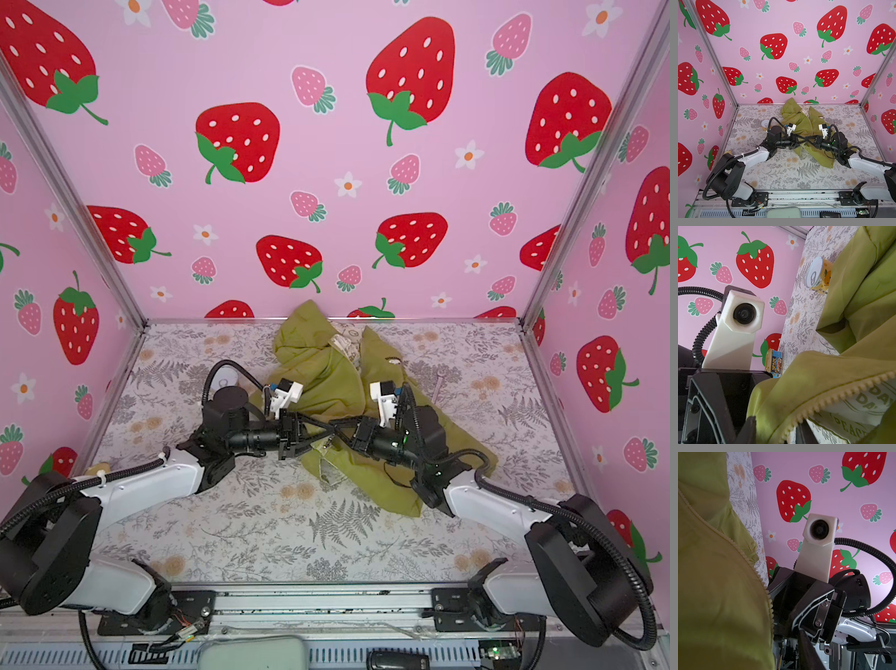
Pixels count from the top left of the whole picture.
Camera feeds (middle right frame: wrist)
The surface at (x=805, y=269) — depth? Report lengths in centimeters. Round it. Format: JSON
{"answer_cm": 63}
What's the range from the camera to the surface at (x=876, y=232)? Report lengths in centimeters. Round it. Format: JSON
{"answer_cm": 20}
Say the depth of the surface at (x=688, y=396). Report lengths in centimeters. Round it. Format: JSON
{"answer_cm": 13}
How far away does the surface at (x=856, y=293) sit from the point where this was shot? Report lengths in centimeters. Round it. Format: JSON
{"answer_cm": 24}
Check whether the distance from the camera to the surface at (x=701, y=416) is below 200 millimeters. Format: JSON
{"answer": true}
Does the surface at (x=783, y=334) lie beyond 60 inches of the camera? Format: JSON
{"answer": false}
